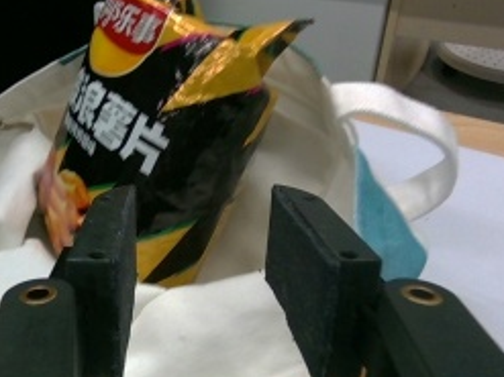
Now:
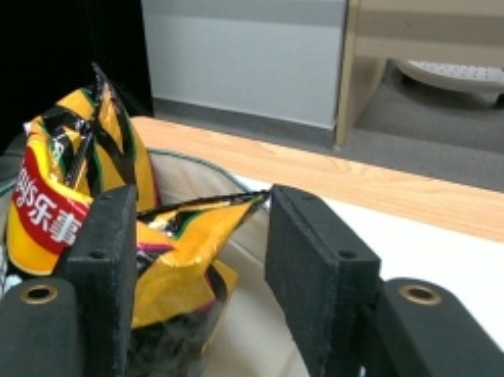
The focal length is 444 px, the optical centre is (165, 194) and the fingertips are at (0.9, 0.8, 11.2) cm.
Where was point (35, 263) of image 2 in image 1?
[116, 66]
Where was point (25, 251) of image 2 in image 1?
[107, 58]
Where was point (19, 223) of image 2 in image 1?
[103, 36]
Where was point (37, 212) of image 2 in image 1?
[122, 21]
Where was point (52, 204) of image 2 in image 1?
[136, 11]
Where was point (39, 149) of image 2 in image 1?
out of view
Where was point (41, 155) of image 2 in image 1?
out of view
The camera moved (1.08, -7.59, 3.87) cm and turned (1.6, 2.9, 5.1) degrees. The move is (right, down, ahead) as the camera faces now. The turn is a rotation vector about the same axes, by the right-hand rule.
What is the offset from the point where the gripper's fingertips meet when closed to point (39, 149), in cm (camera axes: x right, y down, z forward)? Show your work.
Same point in image 1: out of view, so can't triangulate
Depth ≈ 15.3 cm
Right of the camera = (x - centre x) × depth / focal length = (39 - 165) × 15.3 / 444 = -4.3 cm
Down from the camera = (y - centre y) × depth / focal length = (149 - 194) × 15.3 / 444 = -1.6 cm
From the fingertips = (right, down, depth) - fingertips = (-4.3, -1.6, 15.3) - (0.9, 0.8, 11.2) = (-5.2, -2.4, 4.1) cm
Between the fingers? no
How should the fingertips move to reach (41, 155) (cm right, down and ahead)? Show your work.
Same point in image 1: out of view, so can't triangulate
Depth ≈ 15.2 cm
Right of the camera = (x - centre x) × depth / focal length = (41 - 165) × 15.2 / 444 = -4.2 cm
Down from the camera = (y - centre y) × depth / focal length = (155 - 194) × 15.2 / 444 = -1.3 cm
From the fingertips = (right, down, depth) - fingertips = (-4.2, -1.3, 15.2) - (0.9, 0.8, 11.2) = (-5.1, -2.1, 4.0) cm
Between the fingers? no
